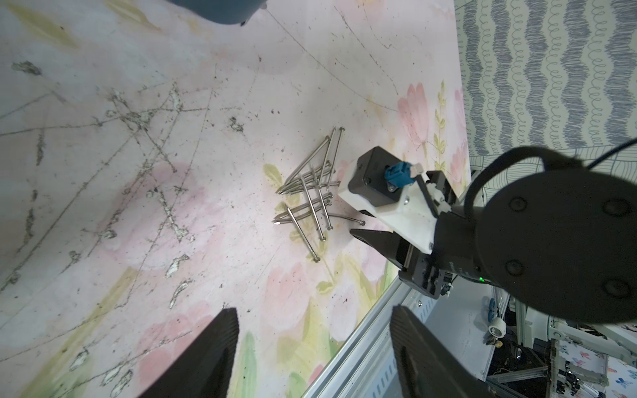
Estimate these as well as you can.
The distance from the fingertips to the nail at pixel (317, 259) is 15.0 centimeters.
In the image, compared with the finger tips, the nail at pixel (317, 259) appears higher.
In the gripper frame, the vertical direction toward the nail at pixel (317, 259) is down.
